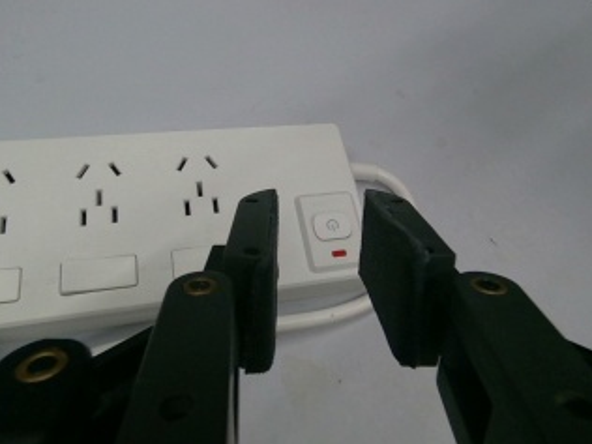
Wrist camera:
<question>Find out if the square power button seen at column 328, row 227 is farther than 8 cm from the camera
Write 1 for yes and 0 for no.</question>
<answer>1</answer>
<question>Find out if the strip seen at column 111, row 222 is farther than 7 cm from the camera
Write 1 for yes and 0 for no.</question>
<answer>1</answer>
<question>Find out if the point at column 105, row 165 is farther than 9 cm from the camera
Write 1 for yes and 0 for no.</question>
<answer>1</answer>
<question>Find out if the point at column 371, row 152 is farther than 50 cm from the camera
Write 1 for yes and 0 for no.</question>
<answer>0</answer>
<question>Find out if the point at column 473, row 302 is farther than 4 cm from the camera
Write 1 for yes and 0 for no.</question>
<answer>1</answer>
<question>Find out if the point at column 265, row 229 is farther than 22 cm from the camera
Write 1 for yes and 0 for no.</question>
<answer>0</answer>
